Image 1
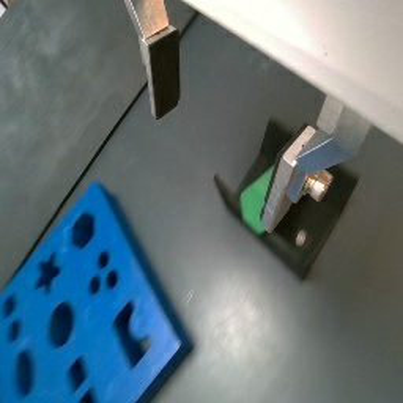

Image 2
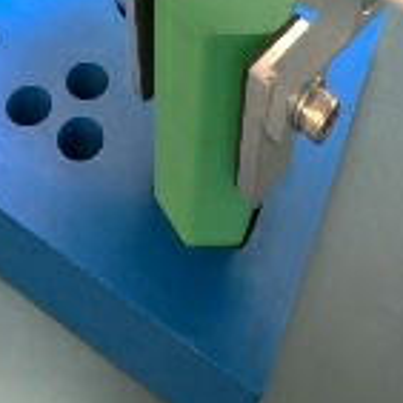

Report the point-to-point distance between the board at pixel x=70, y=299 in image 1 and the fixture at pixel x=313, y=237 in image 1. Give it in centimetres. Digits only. 32
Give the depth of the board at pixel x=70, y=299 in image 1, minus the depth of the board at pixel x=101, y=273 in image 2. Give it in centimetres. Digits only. 18
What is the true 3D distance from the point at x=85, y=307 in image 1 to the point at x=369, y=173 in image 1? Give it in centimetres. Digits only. 38
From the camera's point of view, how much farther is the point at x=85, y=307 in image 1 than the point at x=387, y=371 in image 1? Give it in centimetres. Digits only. 7
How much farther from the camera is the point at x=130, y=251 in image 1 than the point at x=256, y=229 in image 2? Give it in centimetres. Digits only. 16
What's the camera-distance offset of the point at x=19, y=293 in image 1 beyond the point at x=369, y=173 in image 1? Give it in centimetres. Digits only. 6
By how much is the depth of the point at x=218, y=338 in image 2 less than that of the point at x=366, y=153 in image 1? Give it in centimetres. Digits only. 17
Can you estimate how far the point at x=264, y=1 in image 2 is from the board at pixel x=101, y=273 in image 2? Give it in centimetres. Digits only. 8
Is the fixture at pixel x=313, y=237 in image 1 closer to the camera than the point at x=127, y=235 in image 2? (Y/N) N
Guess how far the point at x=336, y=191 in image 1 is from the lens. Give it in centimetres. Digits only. 29
